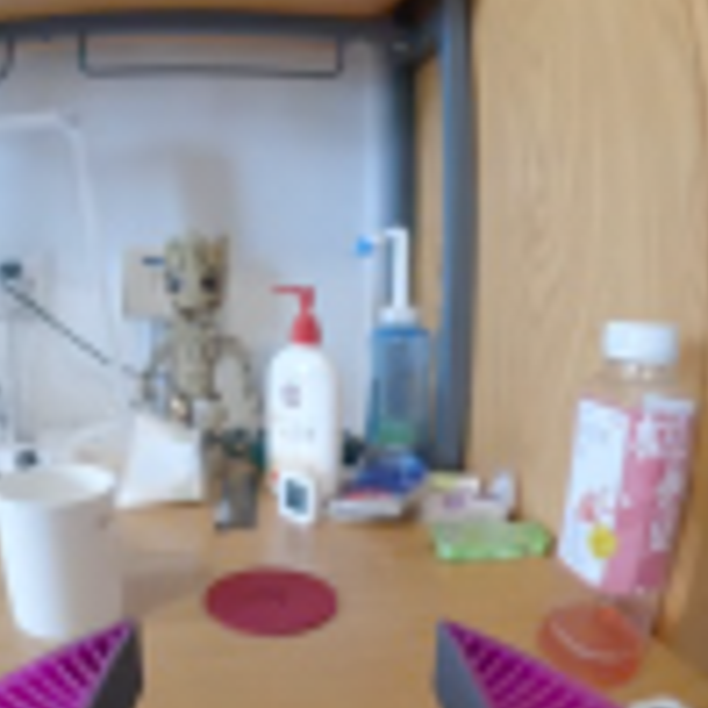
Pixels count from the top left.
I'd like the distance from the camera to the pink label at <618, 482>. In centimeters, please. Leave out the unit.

27.7

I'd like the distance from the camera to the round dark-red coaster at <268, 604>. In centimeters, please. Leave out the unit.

37.8

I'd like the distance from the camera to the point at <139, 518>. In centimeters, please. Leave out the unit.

51.1

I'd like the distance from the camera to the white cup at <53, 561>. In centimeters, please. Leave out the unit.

29.8

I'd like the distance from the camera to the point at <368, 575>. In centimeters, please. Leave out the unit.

42.9

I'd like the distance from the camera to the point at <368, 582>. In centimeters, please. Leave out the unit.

41.8

